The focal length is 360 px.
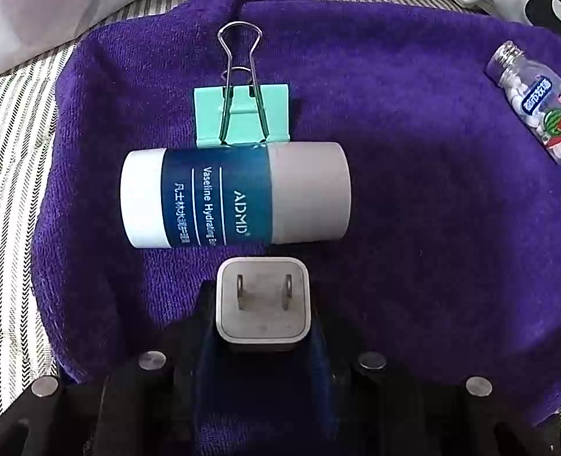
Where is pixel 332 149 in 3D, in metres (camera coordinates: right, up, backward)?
(0.018, 0.027, -0.118)

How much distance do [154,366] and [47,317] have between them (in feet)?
0.133

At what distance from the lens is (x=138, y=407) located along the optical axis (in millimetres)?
62

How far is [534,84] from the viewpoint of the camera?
0.544ft

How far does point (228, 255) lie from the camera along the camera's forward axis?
5.36 inches

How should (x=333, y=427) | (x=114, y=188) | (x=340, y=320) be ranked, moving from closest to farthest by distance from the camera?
(x=333, y=427)
(x=340, y=320)
(x=114, y=188)

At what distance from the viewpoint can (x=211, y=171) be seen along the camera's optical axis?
110 mm

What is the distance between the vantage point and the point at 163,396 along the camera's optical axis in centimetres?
7.2

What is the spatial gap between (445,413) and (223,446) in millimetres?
76

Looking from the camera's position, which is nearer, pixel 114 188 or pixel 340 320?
pixel 340 320

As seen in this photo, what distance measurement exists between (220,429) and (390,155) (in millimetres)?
138

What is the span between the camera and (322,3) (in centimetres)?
16.2

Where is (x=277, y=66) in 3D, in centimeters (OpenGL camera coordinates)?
(-0.1, 8.6, -17.6)

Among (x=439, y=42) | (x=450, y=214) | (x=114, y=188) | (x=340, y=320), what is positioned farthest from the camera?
(x=439, y=42)

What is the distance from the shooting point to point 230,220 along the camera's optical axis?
4.39 inches

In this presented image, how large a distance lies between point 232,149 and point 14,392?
0.135 metres

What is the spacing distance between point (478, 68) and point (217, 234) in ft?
0.677

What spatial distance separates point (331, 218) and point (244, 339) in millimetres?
48

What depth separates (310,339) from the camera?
3.84 inches

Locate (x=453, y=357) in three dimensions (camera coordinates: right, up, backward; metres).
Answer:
(0.070, -0.053, -0.126)

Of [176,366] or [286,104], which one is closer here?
[176,366]

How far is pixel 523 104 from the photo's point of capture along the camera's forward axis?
17.7 cm

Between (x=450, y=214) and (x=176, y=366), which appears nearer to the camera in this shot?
(x=176, y=366)
